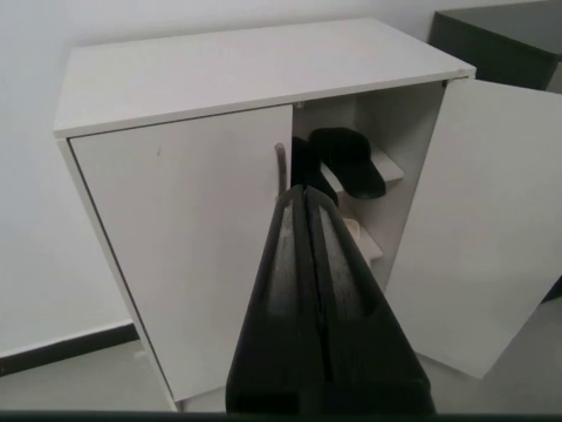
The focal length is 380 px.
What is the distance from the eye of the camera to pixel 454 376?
3.452 ft

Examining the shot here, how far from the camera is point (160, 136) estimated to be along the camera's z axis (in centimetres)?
41.7

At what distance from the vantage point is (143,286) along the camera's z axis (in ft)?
1.796

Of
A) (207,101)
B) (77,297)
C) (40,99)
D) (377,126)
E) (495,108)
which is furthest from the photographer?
(77,297)

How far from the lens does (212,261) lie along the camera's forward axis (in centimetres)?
56.9

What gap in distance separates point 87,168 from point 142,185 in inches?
2.43

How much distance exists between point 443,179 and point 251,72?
0.346 m

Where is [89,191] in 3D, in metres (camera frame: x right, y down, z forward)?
(-0.212, -0.021, 0.425)

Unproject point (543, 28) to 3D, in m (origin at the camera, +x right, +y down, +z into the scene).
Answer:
(0.453, -0.314, 0.679)

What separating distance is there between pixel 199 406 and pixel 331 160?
64.9 centimetres

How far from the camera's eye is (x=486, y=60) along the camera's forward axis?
66.9cm

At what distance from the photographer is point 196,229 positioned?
51.7 centimetres

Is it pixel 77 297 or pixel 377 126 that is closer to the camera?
pixel 377 126

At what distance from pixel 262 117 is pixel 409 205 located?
369 millimetres

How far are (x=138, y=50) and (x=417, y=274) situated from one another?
62.3cm

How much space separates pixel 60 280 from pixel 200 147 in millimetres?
615

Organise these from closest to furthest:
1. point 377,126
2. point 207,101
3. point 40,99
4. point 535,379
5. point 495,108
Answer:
point 207,101 < point 495,108 < point 40,99 < point 377,126 < point 535,379

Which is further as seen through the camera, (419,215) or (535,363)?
(535,363)

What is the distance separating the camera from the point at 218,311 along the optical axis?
65.1cm

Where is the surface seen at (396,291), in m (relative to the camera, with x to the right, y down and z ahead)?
(0.239, 0.167, 0.806)

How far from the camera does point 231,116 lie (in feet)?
1.425

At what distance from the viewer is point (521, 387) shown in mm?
1068
